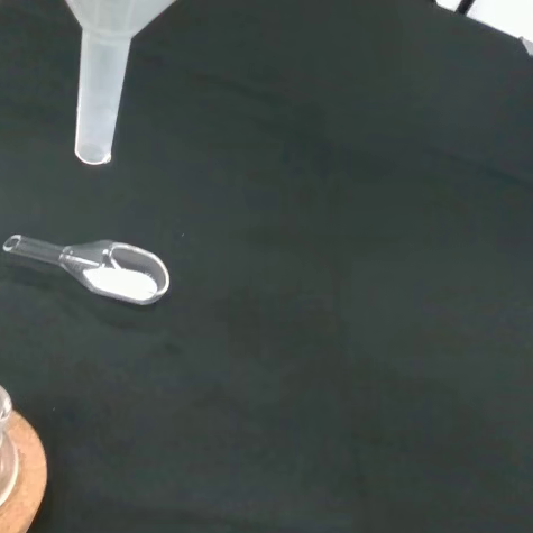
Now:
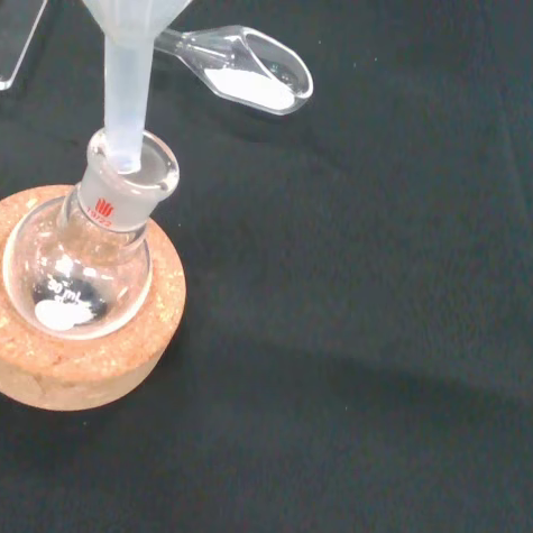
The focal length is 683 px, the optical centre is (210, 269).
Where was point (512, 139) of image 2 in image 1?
[334, 308]
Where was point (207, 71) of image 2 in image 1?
[85, 272]
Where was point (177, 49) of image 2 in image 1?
[60, 259]
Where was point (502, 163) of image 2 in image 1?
[324, 329]
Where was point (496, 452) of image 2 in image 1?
out of view
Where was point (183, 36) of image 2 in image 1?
[64, 249]
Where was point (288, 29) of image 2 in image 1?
[156, 227]
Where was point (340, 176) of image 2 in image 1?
[190, 353]
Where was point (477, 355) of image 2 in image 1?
[289, 499]
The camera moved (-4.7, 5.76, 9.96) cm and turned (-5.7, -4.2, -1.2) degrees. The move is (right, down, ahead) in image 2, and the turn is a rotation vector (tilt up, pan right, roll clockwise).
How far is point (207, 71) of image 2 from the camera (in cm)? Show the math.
In image 1: (85, 272)
Lens distortion: small
Without the rotation = (85, 272) rotated by (5.7, 4.2, 1.2) degrees = (136, 202)
Disparity in y = 202 - 71 = 131 px
Pixels from centre = 202 - 269 = -67 px
Depth = (focal length * move down - pixels from centre * move ahead) / disparity = (683 * 5.76 - (-67) * 9.96) / 131 = (3934.08 - (-667.32)) / 131 = 4601.4 / 131 = 35.1 cm
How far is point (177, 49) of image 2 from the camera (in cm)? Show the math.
In image 1: (60, 259)
Lens distortion: small
Without the rotation = (60, 259) rotated by (5.7, 4.2, 1.2) degrees = (112, 189)
Disparity in y = 189 - 49 = 140 px
Pixels from centre = 189 - 269 = -80 px
Depth = (focal length * move down - pixels from centre * move ahead) / disparity = (683 * 5.76 - (-80) * 9.96) / 140 = (3934.08 - (-796.8)) / 140 = 4730.88 / 140 = 33.8 cm
